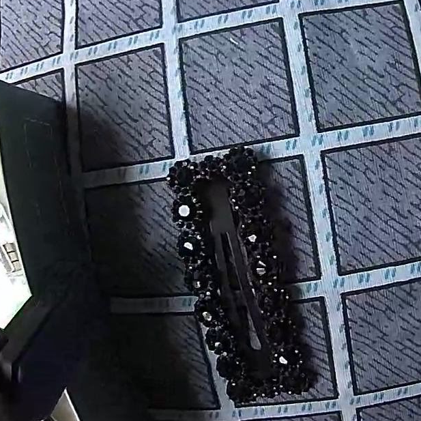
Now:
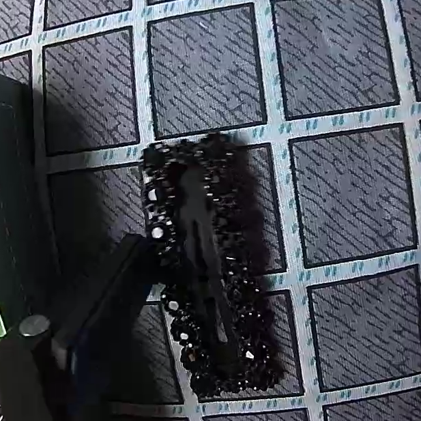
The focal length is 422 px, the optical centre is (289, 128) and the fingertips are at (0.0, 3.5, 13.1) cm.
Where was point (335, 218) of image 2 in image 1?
[367, 226]
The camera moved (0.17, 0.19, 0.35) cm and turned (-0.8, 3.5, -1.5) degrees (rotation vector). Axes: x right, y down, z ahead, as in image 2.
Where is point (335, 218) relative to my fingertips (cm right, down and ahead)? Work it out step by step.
In image 1: (367, 226)
Lens distortion: small
Without the rotation = (367, 226) rotated by (0.8, -3.5, 1.5) degrees = (338, 221)
Shift in x = 338 - 335 = 3 px, too small to triangulate
Estimated depth ≈ 12.2 cm
Right of the camera = (x - centre x) × depth / focal length = (335 - 289) × 12.2 / 422 = 1.3 cm
Down from the camera = (y - centre y) × depth / focal length = (218 - 128) × 12.2 / 422 = 2.6 cm
Offset = (right, down, depth) - fingertips = (1.3, 2.6, 12.2) - (0.0, 3.5, 13.1) = (1.3, -0.9, -0.9) cm
Between the fingers? maybe
